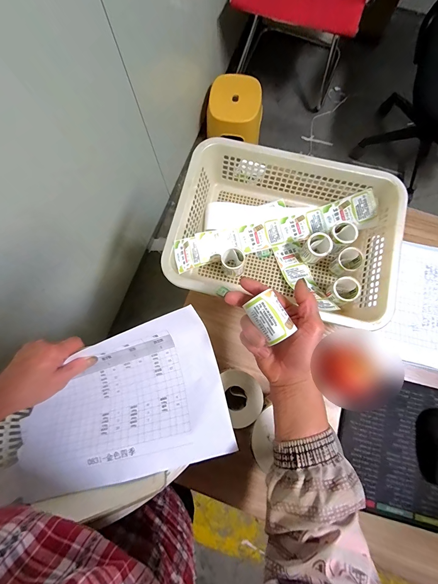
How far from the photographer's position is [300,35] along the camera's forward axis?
147.0cm

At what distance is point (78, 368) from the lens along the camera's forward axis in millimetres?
389

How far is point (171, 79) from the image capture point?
117.1cm

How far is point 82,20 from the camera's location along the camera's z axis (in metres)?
0.695

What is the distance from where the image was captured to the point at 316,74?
4.713ft

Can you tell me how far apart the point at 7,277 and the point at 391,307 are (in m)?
0.743

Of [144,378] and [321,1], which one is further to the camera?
[321,1]

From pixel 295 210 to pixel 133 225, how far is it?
2.255 feet

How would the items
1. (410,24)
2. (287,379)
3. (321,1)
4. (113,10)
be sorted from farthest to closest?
(410,24) > (321,1) > (113,10) > (287,379)

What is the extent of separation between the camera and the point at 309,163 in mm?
469

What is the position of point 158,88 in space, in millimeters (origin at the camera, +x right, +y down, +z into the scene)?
(-254, -856, 1175)

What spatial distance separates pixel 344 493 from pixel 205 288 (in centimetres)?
28.9

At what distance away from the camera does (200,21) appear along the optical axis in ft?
3.388

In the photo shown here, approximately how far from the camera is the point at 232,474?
45.5 centimetres

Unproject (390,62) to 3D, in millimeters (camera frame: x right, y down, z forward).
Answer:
(855, -1142, 1389)

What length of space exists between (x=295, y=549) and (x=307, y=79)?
1829mm

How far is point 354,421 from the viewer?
0.460m

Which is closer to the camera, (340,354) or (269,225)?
(340,354)

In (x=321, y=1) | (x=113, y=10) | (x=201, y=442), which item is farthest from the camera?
(x=321, y=1)

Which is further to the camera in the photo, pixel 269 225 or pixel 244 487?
pixel 269 225

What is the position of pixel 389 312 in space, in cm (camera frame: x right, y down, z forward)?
(25.0, 3.0, 40.9)

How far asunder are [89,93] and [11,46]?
28.1 cm

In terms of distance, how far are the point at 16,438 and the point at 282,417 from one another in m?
0.395
